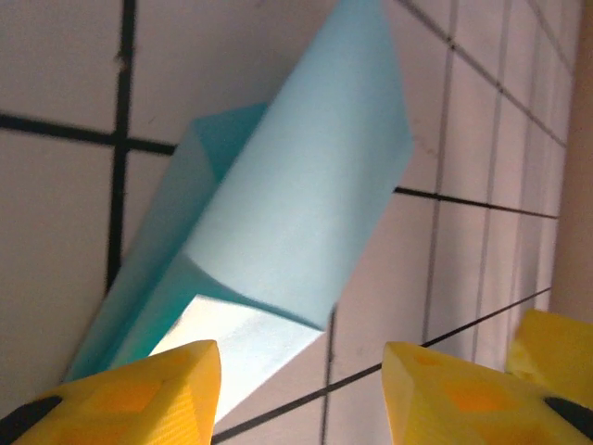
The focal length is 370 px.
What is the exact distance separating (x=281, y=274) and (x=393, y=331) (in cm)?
10.3

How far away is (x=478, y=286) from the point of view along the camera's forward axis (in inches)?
12.19

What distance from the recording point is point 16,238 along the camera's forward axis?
8.7 cm

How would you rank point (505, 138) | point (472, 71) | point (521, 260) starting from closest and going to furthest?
point (472, 71)
point (505, 138)
point (521, 260)

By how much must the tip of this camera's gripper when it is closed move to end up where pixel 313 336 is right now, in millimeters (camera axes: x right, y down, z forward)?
(7, 16, 70)

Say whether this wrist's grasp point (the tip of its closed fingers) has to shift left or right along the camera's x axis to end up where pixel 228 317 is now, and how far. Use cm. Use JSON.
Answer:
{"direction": "left", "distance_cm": 2.5}

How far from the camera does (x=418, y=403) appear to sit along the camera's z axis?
69mm

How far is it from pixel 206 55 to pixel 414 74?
13.7 centimetres

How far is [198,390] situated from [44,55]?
0.283 ft

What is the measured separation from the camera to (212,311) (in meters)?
0.124

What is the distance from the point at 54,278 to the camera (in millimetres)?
93

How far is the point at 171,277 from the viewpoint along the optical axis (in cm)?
11.4

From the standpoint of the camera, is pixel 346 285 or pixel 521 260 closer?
pixel 346 285

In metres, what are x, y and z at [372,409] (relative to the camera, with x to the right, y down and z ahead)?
(0.044, 0.104, 0.206)

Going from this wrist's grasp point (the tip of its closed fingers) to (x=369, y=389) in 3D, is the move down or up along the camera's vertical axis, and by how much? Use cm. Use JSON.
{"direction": "down", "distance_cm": 5.7}

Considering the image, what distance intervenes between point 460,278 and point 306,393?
17.1 centimetres

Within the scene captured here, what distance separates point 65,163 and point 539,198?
48.9 cm

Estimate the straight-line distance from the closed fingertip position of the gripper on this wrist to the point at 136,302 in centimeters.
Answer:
5.1

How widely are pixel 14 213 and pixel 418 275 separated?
208 millimetres

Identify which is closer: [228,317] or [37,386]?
[37,386]

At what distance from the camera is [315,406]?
0.559 feet

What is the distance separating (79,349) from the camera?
0.321 ft

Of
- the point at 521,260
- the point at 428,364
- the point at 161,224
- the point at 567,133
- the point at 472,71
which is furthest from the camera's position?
the point at 567,133

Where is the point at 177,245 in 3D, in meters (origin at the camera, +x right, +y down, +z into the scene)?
(-0.037, 0.006, 0.116)

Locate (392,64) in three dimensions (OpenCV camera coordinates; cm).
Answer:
(5.0, -8.3, 18.9)

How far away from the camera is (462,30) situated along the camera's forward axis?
0.811 feet
